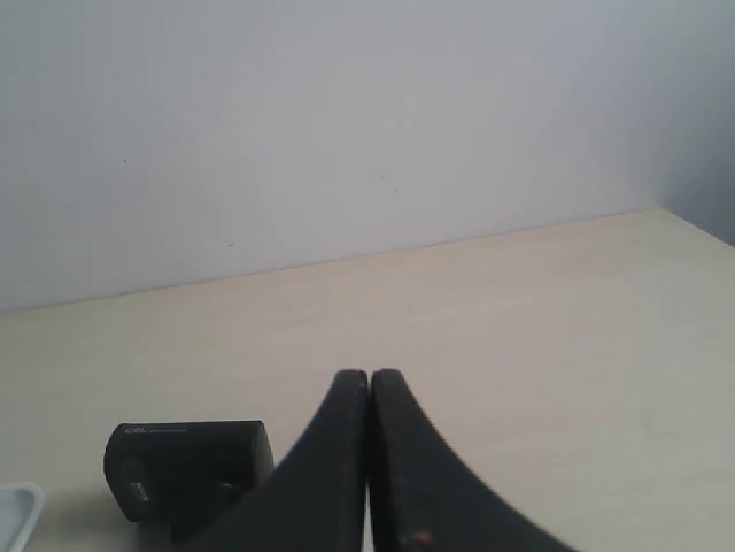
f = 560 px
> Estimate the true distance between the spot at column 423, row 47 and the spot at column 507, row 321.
About 31.2cm
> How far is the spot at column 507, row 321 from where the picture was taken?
About 57.1cm
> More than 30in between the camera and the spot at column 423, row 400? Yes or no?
No
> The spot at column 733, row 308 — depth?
About 54.1cm
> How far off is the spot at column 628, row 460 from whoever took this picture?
About 40.1cm
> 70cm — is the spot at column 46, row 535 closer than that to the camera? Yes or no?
Yes
